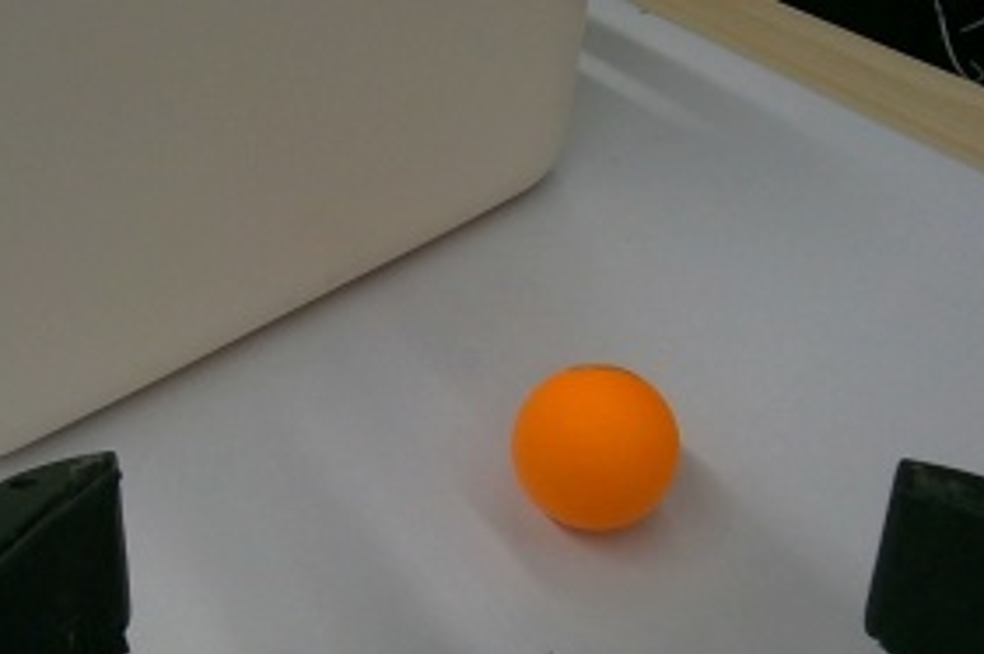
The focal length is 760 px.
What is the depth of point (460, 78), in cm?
21.2
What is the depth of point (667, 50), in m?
0.340
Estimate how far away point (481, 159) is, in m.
0.242
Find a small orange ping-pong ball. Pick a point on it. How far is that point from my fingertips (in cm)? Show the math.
Where the fingertips would meet: pixel (479, 463), depth ≈ 11.2 cm
Small orange ping-pong ball: pixel (597, 445), depth ≈ 17.2 cm
Ahead = object depth − fingertip depth = 17.2 − 11.2 = 6.0 cm
Right of the fingertips ≈ 3.1 cm
Down from the fingertips ≈ 0.0 cm
Straight-line distance = √(ahead² + right² + down²) = √(6.0² + 3.1² + 0.0²) = 6.8 cm
